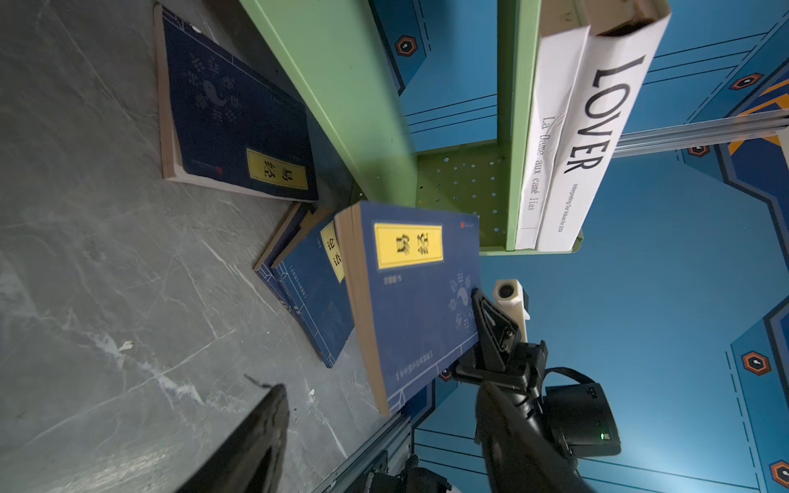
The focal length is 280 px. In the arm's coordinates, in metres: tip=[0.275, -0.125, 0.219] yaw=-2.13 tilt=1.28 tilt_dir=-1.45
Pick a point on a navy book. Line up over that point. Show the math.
Navy book: pixel (409, 298)
Where the gripper would land: (54, 358)
Error right in the picture ≈ 0.117 m
Error up in the picture ≈ 0.032 m
Picture right, in the arm's axes = (cos(yaw), sin(yaw)) = (cos(-2.13), sin(-2.13)) = (-0.531, -0.848)
Picture up, in the arm's axes = (-sin(yaw), cos(yaw)) = (0.848, -0.531)
Move = error right × picture right + error up × picture up = 0.117 × (-0.531, -0.848) + 0.032 × (0.848, -0.531) = (-0.035, -0.116) m
Target = tip + move = (0.275, -0.125) + (-0.035, -0.116) = (0.240, -0.241) m
Length of the move = √((-0.035)² + (-0.116)²) = 0.121 m
Lined up before moving (within 0.02 m)? 0.121 ≥ 0.02, so no
